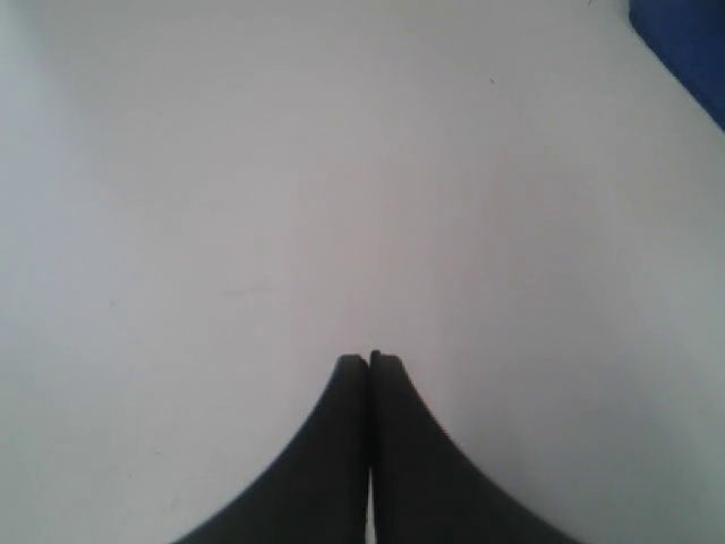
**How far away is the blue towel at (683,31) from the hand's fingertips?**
Close to 400 millimeters.

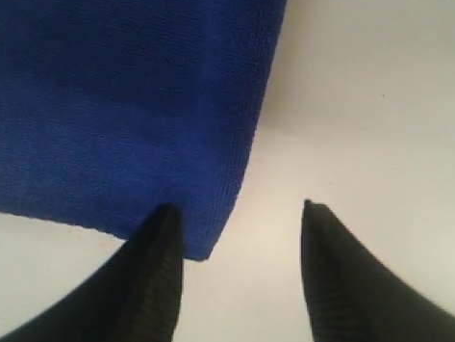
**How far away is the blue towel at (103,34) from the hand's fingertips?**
Close to 79 millimeters.

